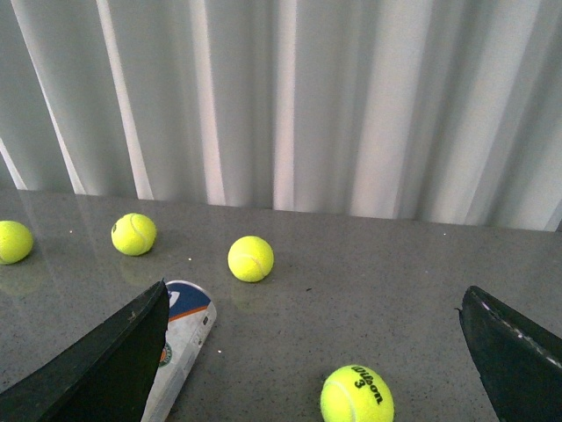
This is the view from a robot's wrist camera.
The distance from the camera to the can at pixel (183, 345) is 0.362 metres.
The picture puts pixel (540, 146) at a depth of 0.619 metres.
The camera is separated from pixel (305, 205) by 0.716 metres.
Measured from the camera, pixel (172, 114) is 0.672 metres away.
